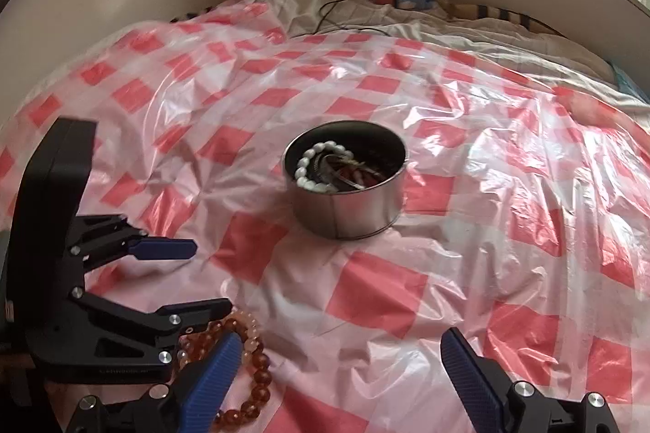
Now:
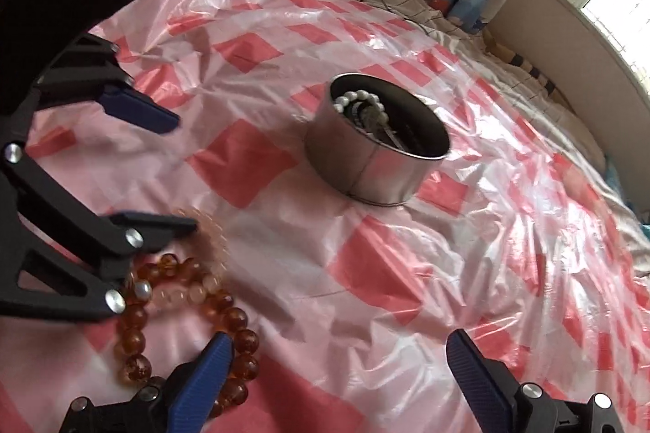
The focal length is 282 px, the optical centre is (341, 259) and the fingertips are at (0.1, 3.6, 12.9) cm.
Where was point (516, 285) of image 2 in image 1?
[529, 255]
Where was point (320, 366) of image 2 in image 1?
[330, 388]
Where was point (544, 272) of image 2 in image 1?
[563, 227]
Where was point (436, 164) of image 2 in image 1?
[407, 175]
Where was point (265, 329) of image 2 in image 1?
[288, 368]
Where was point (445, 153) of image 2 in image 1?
[401, 166]
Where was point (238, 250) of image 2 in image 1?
[259, 315]
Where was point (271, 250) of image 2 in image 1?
[281, 309]
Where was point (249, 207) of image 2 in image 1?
[261, 279]
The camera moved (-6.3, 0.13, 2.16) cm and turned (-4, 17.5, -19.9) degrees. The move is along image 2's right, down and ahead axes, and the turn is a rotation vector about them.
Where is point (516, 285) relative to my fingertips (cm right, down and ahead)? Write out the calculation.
Same point in image 1: (529, 255)
Lens distortion: noticeable, but triangulation still works here
With the camera's turn undone = (529, 255) rotated by (4, -17.5, 19.9) degrees = (419, 279)
Shift in x = 419 - 516 = -97 px
Pixels from centre = 419 - 341 = 78 px
Depth = (focal length · move right - pixels from centre · move ahead) / shift = (282 · (-6.3) - 78 · 2.16) / (-97) = (-1776.6 - 168.48) / (-97) = -1945.08 / (-97) = 20.1 cm
Right of the camera ≈ 14.5 cm
Down from the camera ≈ 2.1 cm
From the fingertips = (right, down, depth) - fingertips = (14.5, 2.1, 20.1) - (0.1, 3.6, 12.9) = (14.4, -1.5, 7.2) cm
Between the fingers? no
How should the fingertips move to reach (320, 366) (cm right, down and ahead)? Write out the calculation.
Same point in image 1: (330, 388)
Lens distortion: small
With the camera's turn undone = (330, 388) rotated by (4, -17.5, 19.9) degrees = (199, 348)
Shift in x = 199 - 320 = -121 px
Pixels from centre = 199 - 341 = -142 px
Depth = (focal length · move right - pixels from centre · move ahead) / shift = (282 · (-6.3) - (-142) · 2.16) / (-121) = (-1776.6 - (-306.72)) / (-121) = -1469.88 / (-121) = 12.1 cm
Right of the camera ≈ -0.9 cm
Down from the camera ≈ 4.9 cm
From the fingertips = (right, down, depth) - fingertips = (-0.9, 4.9, 12.1) - (0.1, 3.6, 12.9) = (-1.0, 1.3, -0.8) cm
Between the fingers? yes
